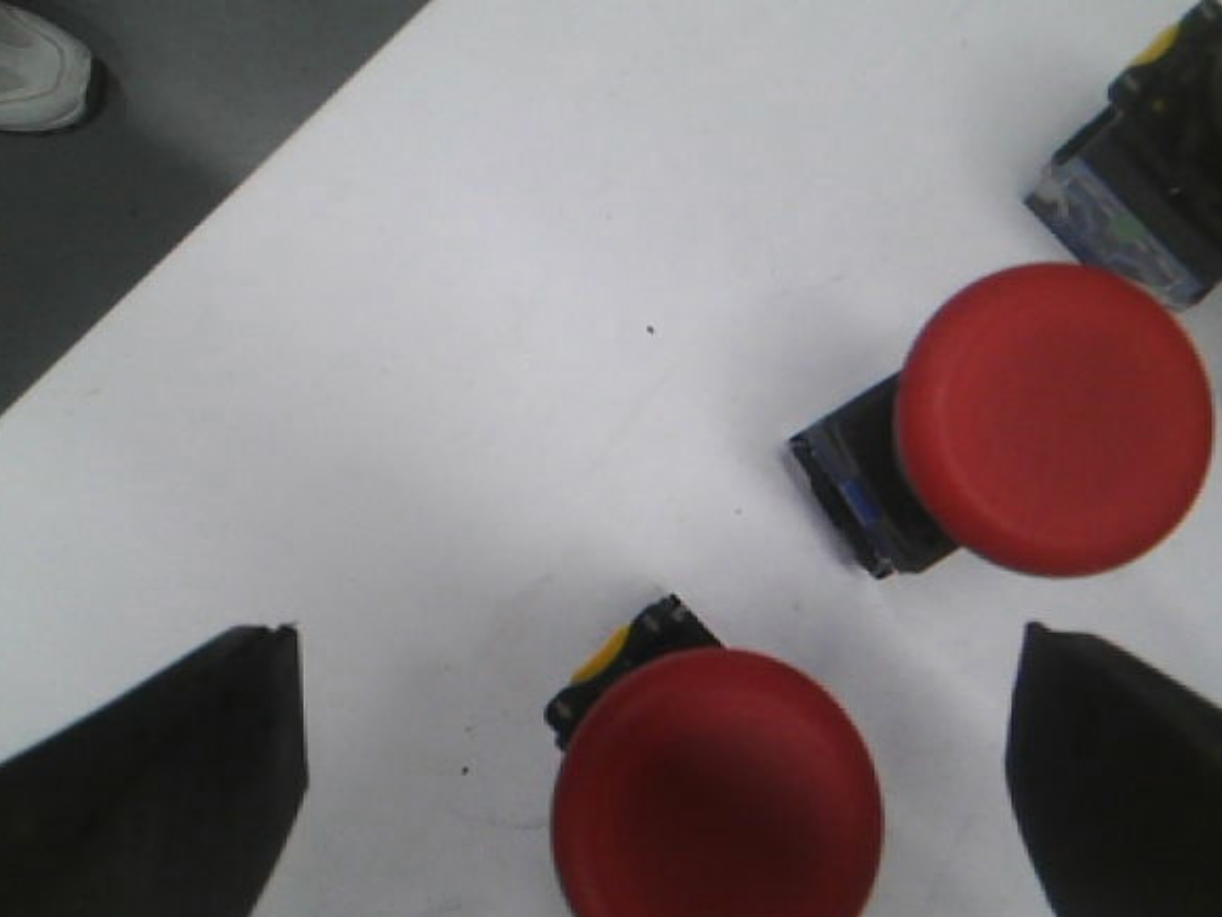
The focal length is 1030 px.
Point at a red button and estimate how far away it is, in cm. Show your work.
Position in the image: (1054, 399)
Opposite edges: (896, 419), (1212, 419)
Apparent size = 1212 - 896 = 316 px
Actual size ≈ 3.8 cm
Depth = focal length × actual size / apparent size = 1030 × 3.8 / 316 = 12.4 cm
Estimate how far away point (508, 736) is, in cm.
19.2
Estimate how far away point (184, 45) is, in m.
0.948
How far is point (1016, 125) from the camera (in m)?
0.207
